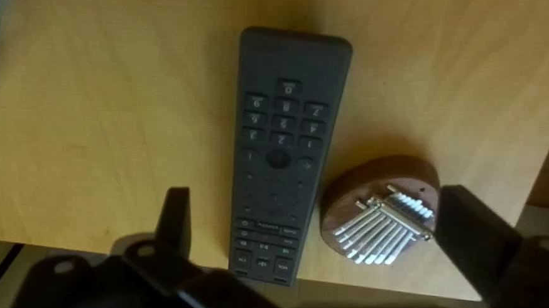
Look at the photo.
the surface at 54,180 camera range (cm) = 28.5
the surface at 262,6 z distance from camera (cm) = 20.0
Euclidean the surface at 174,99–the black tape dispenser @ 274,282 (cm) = No black tape dispenser in view
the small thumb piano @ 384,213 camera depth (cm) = 23.7
